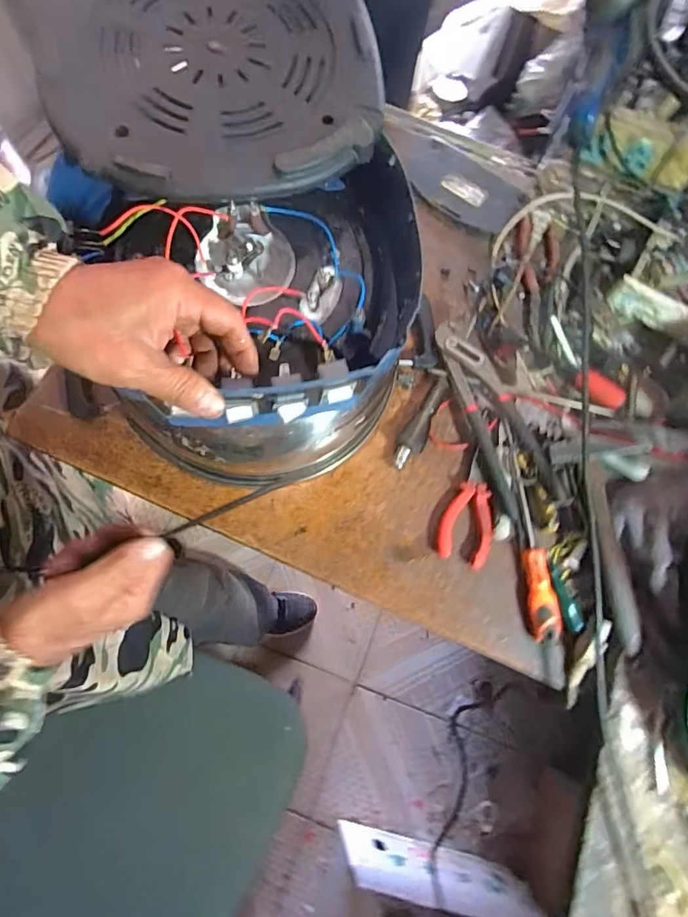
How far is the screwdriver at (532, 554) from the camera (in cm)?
51.8
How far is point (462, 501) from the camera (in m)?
0.509
